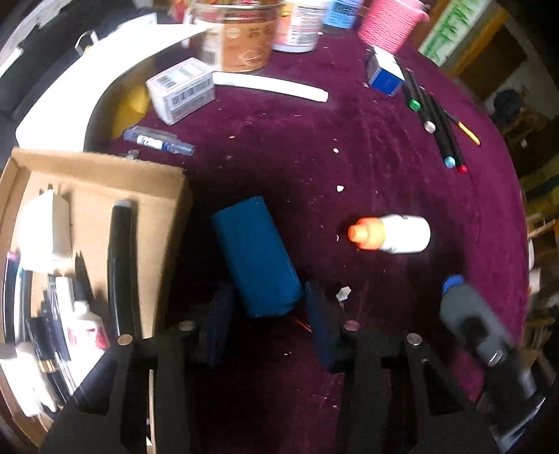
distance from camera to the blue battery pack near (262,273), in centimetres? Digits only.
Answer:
11.5
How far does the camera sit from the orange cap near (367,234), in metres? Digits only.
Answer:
0.123
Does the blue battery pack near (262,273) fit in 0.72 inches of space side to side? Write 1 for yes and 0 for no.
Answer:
0
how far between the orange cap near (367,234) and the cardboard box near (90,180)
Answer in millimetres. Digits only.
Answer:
190
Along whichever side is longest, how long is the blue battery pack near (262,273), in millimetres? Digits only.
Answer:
68
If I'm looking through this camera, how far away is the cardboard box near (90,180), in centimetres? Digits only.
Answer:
10.9
